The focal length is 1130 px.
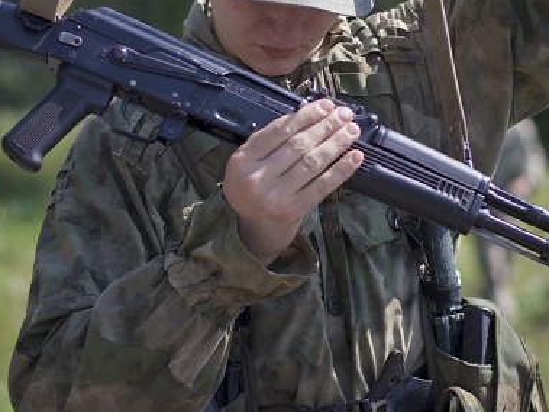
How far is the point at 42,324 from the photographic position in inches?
79.7

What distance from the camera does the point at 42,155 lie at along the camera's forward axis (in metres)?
2.29

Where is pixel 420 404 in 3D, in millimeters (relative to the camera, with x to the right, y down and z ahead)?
(274, 367, 2144)

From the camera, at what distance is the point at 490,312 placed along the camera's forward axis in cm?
215

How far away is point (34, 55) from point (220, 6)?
14.8 inches

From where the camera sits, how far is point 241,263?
1822 millimetres

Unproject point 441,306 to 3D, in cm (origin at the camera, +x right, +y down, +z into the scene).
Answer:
(32, 19, 217)

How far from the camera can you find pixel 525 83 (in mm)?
2306

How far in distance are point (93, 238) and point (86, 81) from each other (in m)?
0.32

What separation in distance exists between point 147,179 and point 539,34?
813mm

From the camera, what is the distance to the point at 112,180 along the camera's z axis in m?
2.12

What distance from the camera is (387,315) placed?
2.16 meters

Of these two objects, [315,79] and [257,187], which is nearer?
[257,187]

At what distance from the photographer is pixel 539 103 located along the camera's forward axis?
2345 millimetres

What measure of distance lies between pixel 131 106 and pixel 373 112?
470 millimetres

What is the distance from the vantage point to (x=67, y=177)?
2.13 m

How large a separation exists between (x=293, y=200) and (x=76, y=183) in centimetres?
50

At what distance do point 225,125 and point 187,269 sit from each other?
34 cm

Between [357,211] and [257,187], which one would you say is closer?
[257,187]

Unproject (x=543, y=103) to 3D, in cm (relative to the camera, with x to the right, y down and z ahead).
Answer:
(57, -21, 236)

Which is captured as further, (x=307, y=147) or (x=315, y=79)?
(x=315, y=79)
